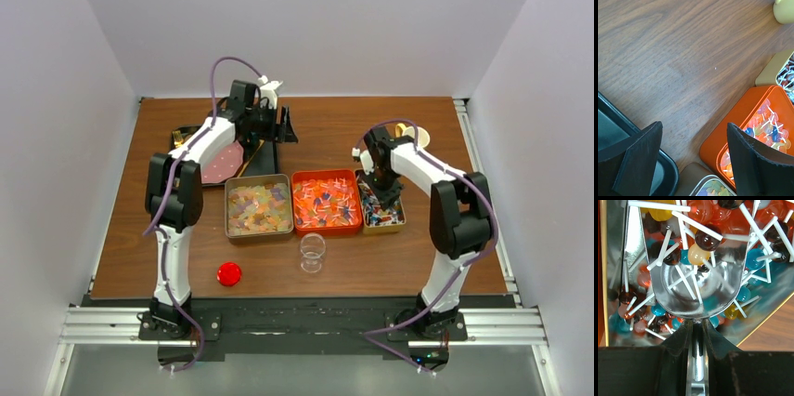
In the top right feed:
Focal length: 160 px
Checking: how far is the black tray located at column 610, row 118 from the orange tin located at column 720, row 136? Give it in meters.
approx. 0.160 m
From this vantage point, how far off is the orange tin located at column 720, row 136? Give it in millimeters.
approx. 254 mm
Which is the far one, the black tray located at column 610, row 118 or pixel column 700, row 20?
pixel column 700, row 20
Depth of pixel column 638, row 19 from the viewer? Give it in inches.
approx. 9.1 in
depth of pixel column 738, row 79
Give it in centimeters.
approx. 31.0 cm
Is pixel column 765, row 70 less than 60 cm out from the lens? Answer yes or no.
yes
